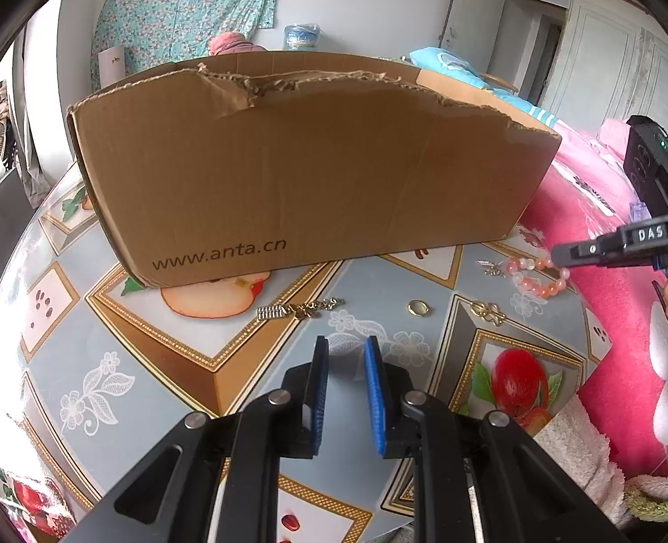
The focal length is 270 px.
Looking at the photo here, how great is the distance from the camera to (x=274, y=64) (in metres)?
0.225

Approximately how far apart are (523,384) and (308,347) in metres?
0.127

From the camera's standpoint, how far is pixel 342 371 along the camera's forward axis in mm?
123

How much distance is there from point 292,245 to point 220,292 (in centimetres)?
4.9

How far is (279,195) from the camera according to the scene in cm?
12.0

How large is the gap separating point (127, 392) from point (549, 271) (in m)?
0.321

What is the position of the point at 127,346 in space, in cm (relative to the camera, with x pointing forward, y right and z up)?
(11.2, -11.2, -3.9)

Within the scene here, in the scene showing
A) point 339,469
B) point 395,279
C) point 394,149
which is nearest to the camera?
point 339,469

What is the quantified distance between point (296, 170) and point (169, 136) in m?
0.057

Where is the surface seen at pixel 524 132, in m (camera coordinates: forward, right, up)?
(0.123, 0.118, 0.089)

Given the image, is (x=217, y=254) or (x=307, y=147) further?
(x=217, y=254)

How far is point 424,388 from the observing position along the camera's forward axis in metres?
0.120

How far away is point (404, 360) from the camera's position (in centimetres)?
13.0

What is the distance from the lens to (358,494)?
0.275 ft

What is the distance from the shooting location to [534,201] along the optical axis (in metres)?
0.281

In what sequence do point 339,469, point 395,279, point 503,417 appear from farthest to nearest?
point 395,279
point 339,469
point 503,417

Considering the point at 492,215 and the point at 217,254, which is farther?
the point at 492,215

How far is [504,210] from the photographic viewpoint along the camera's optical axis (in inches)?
7.10

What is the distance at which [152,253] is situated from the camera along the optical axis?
11.8cm

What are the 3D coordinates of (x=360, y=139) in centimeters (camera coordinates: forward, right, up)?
(10.9, 1.1, 5.7)

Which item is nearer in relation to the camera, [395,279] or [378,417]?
[378,417]

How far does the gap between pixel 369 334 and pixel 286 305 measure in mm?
47

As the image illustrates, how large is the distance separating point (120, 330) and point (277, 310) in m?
0.096
